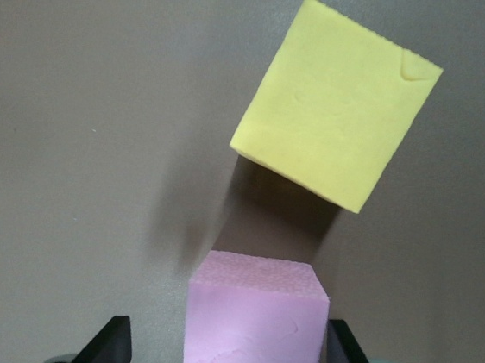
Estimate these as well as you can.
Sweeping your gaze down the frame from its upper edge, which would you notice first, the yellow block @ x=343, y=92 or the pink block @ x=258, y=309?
the yellow block
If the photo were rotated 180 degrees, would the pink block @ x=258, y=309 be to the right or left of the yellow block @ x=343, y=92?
right
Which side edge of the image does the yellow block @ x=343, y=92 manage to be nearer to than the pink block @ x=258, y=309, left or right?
right
